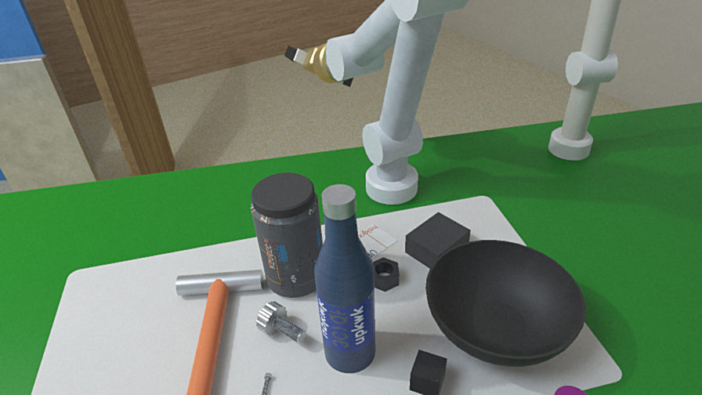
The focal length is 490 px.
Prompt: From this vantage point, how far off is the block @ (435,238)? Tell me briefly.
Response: Somewhere near 67.0 cm.

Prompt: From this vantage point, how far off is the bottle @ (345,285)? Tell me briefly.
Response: Somewhere near 46.3 cm.

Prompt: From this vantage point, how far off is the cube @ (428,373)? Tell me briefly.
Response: Somewhere near 51.0 cm.

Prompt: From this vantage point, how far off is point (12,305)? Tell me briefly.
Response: Somewhere near 65.2 cm.

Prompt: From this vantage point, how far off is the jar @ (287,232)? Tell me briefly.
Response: Somewhere near 56.4 cm.

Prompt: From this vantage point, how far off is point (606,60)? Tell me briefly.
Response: Somewhere near 76.4 cm.

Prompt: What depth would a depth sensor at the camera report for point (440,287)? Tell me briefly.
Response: Roughly 60.5 cm.

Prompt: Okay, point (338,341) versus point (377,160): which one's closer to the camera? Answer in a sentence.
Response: It looks like point (338,341) is nearer.

